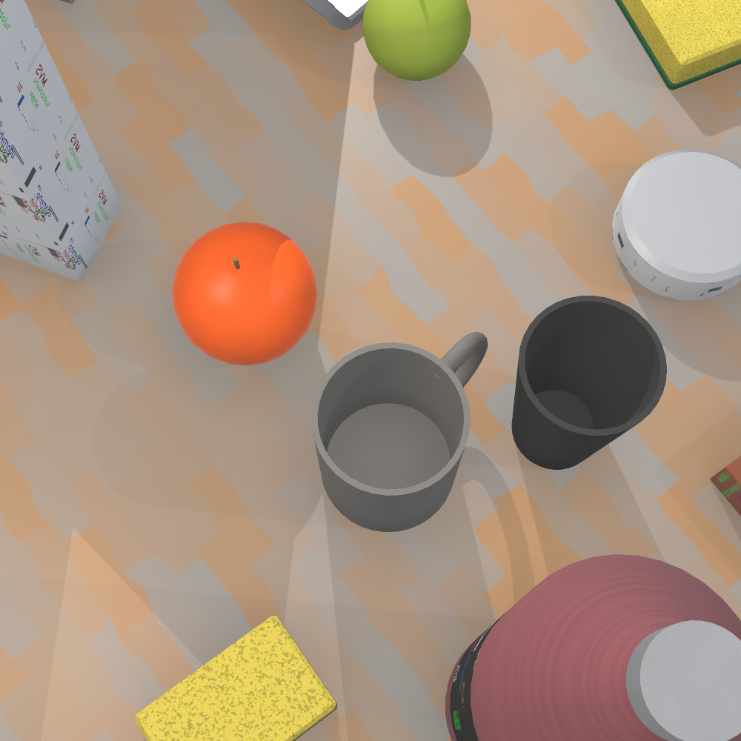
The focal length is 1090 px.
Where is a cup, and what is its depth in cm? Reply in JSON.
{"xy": [584, 379], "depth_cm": 59.4}
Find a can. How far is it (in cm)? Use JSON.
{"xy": [682, 225], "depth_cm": 61.5}
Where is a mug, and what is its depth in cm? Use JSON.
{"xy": [394, 430], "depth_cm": 61.0}
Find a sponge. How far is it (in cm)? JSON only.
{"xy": [243, 694], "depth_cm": 54.3}
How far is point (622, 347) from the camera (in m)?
0.542
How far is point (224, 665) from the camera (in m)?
0.547
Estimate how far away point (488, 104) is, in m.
0.681
